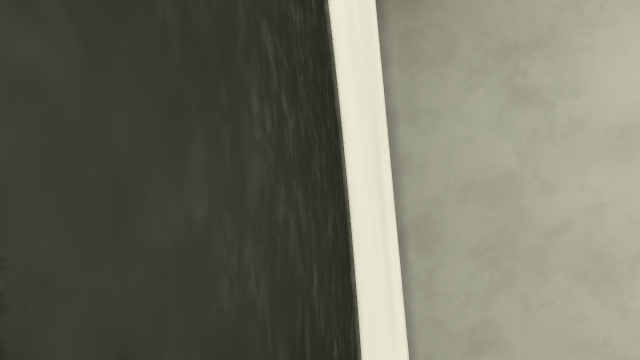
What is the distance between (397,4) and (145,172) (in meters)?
1.881

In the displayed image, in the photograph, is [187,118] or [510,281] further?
[510,281]

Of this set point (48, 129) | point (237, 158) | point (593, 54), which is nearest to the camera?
point (48, 129)

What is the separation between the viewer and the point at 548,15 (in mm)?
1928

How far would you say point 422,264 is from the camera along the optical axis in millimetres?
2050

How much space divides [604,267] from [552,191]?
0.320 m

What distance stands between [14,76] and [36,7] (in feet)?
0.088

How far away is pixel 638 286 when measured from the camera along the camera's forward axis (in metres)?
1.968

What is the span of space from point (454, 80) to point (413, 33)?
0.713 ft

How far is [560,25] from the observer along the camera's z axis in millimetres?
1926

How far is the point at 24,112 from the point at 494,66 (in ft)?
6.439

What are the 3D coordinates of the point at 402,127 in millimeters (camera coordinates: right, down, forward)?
(292, -186, 2018)

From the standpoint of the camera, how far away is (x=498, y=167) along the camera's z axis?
199.0 cm

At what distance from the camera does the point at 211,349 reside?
29.7cm

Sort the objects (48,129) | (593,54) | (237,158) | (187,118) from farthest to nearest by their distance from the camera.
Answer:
1. (593,54)
2. (237,158)
3. (187,118)
4. (48,129)

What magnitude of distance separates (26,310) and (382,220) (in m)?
0.129

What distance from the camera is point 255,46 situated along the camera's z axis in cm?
46.9

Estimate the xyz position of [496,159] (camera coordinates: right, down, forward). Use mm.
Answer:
(616, -72, 1989)

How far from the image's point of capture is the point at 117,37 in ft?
0.733

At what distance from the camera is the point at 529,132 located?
6.456 feet

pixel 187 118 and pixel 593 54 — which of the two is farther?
pixel 593 54

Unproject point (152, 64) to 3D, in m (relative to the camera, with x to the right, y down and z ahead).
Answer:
(-0.075, -0.052, 0.255)
